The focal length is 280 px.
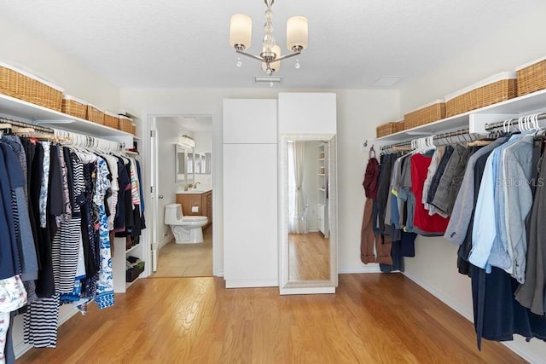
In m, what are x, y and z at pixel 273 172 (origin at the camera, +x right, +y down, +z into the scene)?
(0.00, -0.11, 3.25)

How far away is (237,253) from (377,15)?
261cm

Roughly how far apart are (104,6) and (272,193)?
2.20 meters

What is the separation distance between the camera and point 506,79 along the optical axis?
72.4 inches

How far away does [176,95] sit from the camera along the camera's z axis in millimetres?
3615

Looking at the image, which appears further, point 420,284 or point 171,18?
point 420,284

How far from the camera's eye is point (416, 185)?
245cm

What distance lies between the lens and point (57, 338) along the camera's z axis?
230 centimetres

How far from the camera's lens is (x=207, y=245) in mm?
5125

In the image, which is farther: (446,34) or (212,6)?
(446,34)

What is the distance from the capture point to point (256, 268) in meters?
3.25

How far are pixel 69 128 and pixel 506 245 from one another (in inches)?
130

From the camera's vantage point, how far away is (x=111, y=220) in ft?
7.78

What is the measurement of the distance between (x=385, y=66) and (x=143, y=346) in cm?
335

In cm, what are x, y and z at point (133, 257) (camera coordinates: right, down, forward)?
(-177, 95, 359)

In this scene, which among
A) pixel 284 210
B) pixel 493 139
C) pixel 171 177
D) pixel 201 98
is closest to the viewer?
pixel 493 139

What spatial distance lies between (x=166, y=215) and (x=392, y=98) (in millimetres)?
4103

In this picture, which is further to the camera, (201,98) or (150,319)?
(201,98)

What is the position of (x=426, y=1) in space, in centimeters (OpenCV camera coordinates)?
(100, -117, 184)

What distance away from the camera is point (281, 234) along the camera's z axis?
3.11 meters

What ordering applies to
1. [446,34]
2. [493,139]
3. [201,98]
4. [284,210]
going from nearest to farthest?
[493,139]
[446,34]
[284,210]
[201,98]

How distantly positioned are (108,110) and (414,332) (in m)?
3.85

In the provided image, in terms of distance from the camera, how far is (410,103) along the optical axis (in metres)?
3.51
